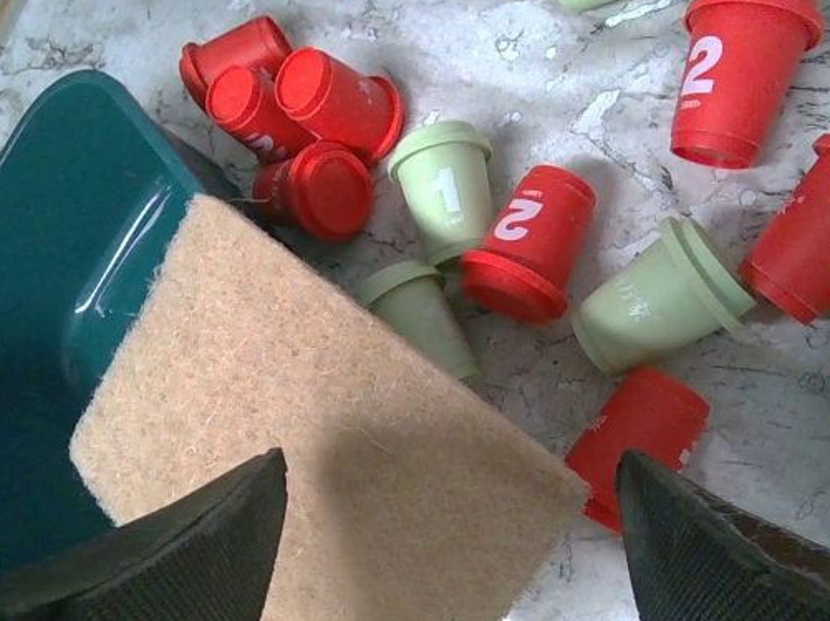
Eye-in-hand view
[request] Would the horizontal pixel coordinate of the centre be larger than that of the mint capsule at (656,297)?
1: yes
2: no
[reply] 2
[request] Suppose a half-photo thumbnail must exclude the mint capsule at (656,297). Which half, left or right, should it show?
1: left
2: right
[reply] 1
